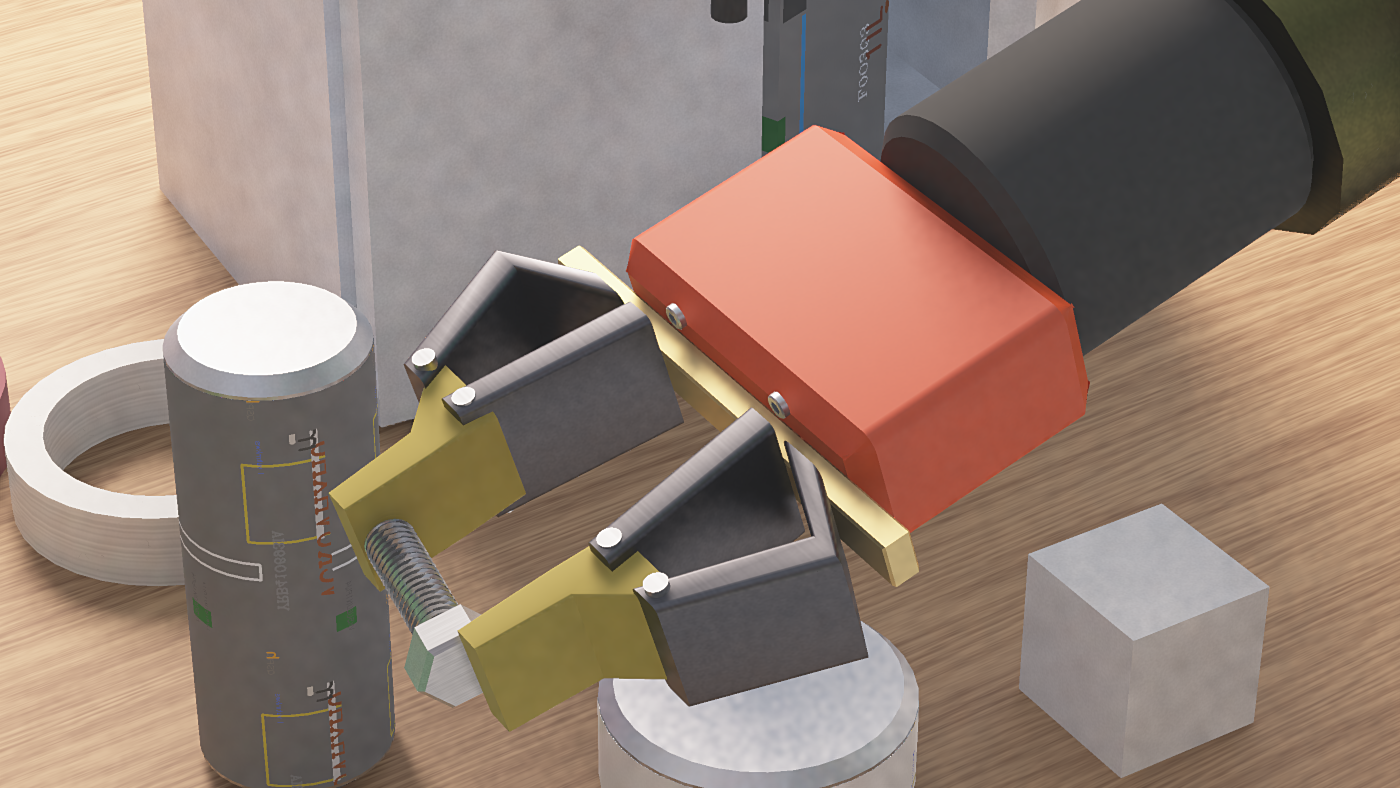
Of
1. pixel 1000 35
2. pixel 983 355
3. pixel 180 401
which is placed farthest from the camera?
pixel 1000 35

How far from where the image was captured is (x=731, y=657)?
0.59 m

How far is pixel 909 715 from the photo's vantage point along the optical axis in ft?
2.91

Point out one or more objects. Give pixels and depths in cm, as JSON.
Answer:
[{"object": "bolt", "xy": [424, 613], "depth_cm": 60.2}, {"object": "can", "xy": [278, 534], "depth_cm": 85.8}]

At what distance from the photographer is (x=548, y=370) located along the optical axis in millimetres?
625

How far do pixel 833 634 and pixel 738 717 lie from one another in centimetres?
30.0

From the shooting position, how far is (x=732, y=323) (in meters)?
0.62

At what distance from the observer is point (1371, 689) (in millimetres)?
952

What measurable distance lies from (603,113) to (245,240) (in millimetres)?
146

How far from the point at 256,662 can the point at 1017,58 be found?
12.93 inches

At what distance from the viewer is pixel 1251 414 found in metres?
1.07

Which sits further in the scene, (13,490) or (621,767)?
(13,490)

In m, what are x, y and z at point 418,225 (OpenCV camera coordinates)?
(-0.085, -0.051, 1.026)

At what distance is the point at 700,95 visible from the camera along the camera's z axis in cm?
105.4

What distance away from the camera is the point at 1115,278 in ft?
2.05

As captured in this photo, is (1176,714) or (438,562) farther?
(438,562)

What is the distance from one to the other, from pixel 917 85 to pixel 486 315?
2.025ft

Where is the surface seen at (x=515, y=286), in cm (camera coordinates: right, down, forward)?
(-3.5, -2.1, 64.9)
